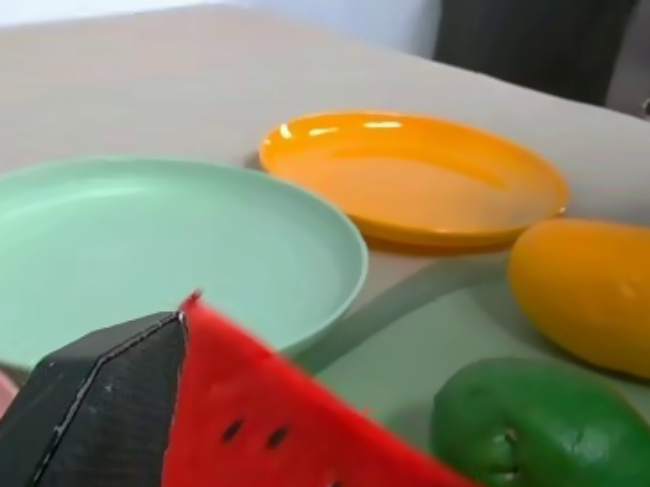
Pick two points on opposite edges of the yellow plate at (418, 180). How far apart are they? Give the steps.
Actual size ≈ 18.7 cm
Edge pixels: (260, 160), (566, 200)
Apparent size = sqrt((566 - 260)^2 + (200 - 160)^2) = 309 px
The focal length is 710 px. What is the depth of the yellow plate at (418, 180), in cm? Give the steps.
Depth = focal length * actual size / apparent size = 710 * 18.7 / 309 = 43.0 cm
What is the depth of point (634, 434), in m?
0.201
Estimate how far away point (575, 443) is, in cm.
19.4
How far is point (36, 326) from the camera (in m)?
0.274
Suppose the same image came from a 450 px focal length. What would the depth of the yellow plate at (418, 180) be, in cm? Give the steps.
Depth = focal length * actual size / apparent size = 450 * 18.7 / 309 = 27.2 cm
